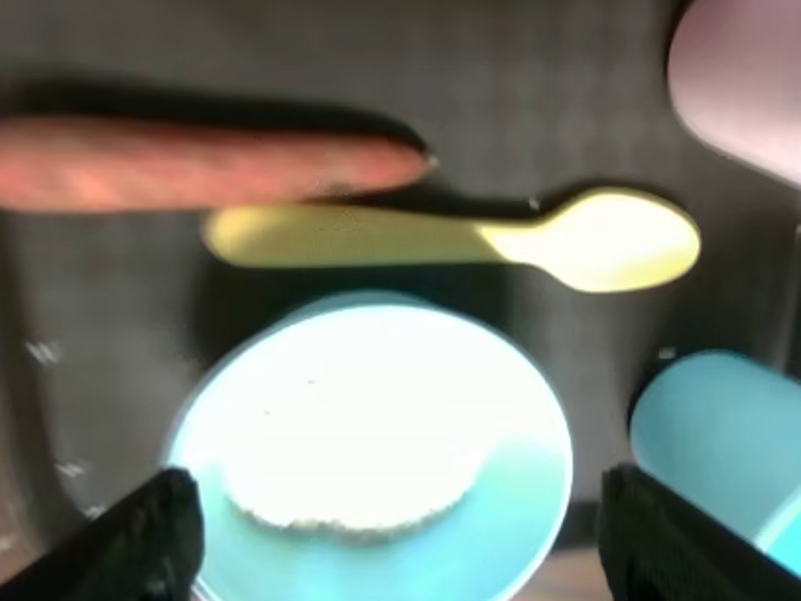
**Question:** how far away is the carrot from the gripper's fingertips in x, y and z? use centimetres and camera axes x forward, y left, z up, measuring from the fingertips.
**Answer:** (7.1, 9.2, 6.2)

